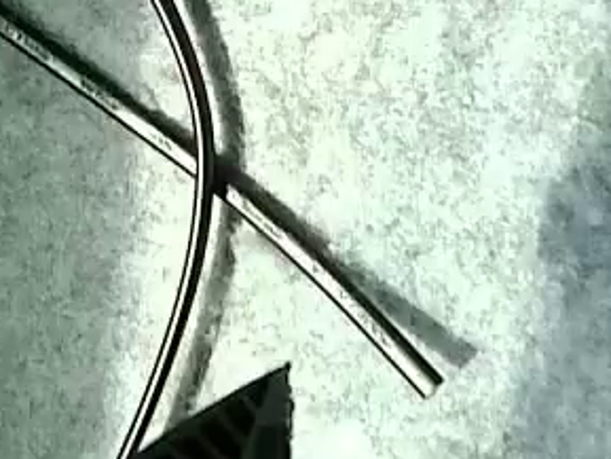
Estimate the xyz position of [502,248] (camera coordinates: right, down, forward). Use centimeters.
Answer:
(3.5, 0.3, 17.0)

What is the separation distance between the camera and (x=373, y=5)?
0.544 ft

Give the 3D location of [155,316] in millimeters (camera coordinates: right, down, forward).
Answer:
(-30, 18, 194)

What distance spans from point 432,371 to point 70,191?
8.0 centimetres

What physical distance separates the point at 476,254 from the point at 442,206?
0.011 metres

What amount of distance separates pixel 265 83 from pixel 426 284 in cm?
4.7

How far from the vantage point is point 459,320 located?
0.176 m

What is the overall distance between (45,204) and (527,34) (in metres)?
0.100

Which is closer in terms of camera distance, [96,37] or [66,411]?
[96,37]

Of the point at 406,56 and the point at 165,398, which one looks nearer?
the point at 406,56

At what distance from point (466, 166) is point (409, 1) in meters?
0.030

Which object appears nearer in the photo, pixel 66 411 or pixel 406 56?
pixel 406 56

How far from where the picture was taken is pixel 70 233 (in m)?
0.194

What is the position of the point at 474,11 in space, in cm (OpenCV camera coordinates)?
(2.8, -3.7, 16.1)

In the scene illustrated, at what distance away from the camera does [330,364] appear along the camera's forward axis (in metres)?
0.186

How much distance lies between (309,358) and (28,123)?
0.072m

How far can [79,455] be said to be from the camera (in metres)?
0.209

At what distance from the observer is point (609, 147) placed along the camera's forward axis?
0.528 ft

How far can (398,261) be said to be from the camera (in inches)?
6.96

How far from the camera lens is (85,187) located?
0.191 meters

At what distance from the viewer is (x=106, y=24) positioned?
181 mm
